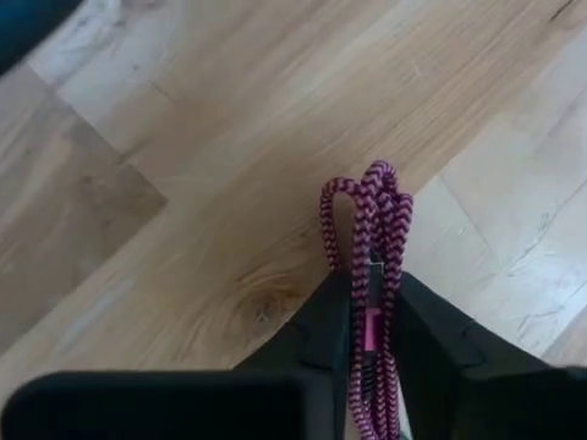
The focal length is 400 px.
Input: How far away does the spot at pixel x=358, y=251 sit from the point where this was shot (mm)? No need to be exact.
Output: 91
Input: The spot at pixel x=571, y=333 is how far from the camera (mm)? No need to be exact.
Output: 135
Input: From this vantage point, how far off is the spot at pixel x=284, y=207 (mm)? No need to be exact.
Output: 98
Input: If I'm looking through this camera, how far away is the spot at pixel x=17, y=28 (mm)? No need to be exact.
Output: 78
Input: What's the depth of the spot at pixel x=103, y=131 in this frame (mm)? No need to be exact.
Output: 85
Input: How far does the spot at pixel x=358, y=78 lie from the point of view of this shot (mm)? No need to be exact.
Output: 95
Input: Could you estimate how far the spot at pixel x=350, y=80 is from the camera (mm)? No need to be exact.
Output: 95
